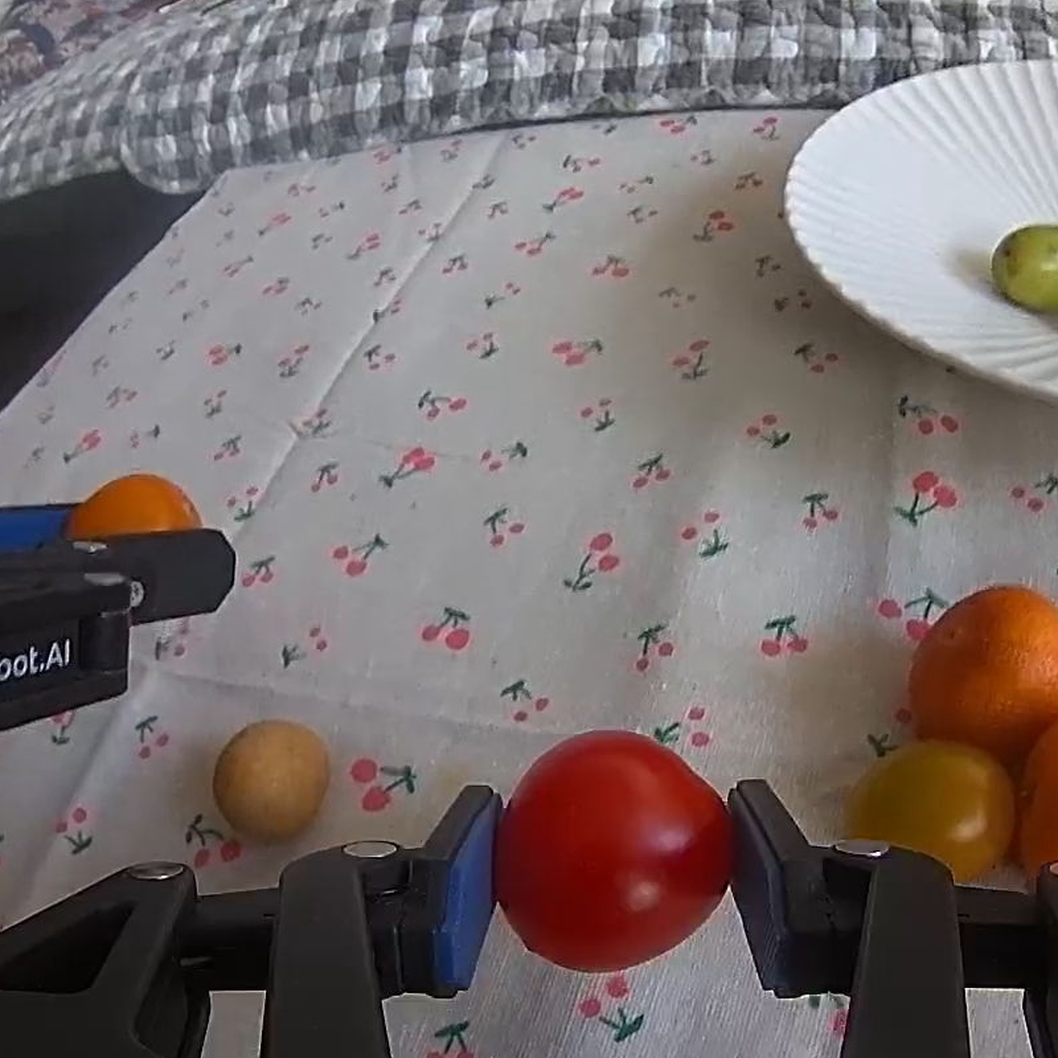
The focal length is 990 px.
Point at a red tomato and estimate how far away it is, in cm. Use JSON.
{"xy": [616, 848], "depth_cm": 12.1}
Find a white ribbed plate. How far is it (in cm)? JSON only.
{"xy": [1013, 132], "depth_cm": 30.9}
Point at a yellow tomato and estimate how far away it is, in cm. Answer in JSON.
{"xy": [935, 807], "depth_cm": 16.8}
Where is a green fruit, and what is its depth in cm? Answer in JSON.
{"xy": [1045, 267], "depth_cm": 25.7}
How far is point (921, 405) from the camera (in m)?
0.262
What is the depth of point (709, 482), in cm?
25.9
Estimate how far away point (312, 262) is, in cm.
40.1
